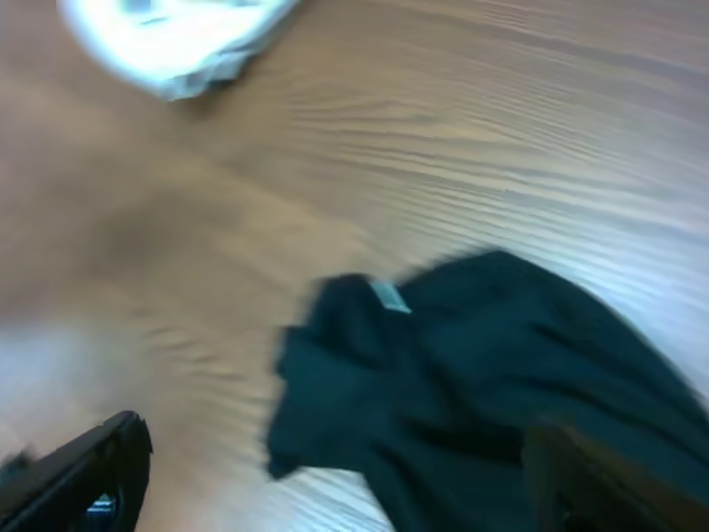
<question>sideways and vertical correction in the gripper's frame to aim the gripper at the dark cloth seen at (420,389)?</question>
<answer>Right by 6.0cm, down by 15.6cm.</answer>
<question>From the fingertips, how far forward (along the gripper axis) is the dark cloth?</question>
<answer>~20.7cm.</answer>
